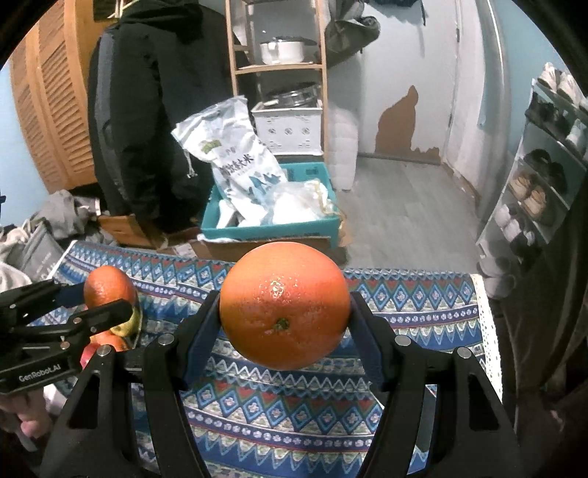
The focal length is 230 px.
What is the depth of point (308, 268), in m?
0.098
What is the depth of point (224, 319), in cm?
10.0
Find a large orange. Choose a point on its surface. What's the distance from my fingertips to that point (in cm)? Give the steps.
Where the fingertips would meet: at (286, 300), depth ~ 12.9 cm
Large orange: at (284, 298), depth ~ 9.1 cm
Forward = object depth - fingertip depth = 9.1 - 12.9 = -3.8 cm
Right of the fingertips ~ -0.1 cm
Down from the fingertips ~ -1.2 cm
Total distance = sqrt(forward**2 + right**2 + down**2) = sqrt((-3.8)**2 + (-0.1)**2 + (-1.2)**2) = 4.0 cm
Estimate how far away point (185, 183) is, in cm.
67.9
